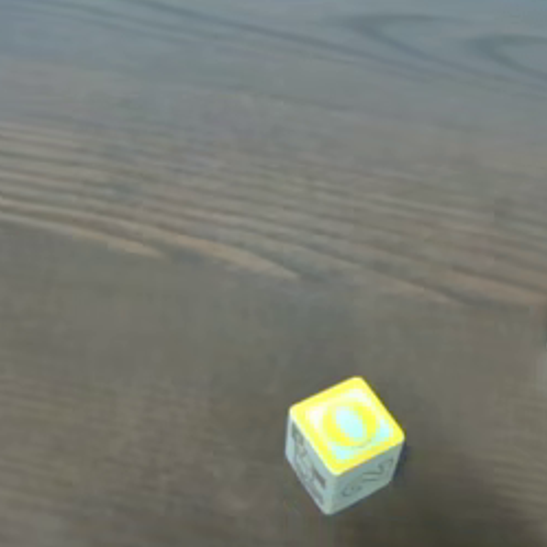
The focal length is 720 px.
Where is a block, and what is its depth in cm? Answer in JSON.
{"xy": [341, 429], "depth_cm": 24.0}
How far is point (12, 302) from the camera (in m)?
0.29
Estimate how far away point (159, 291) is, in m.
0.31
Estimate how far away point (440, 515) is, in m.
0.26
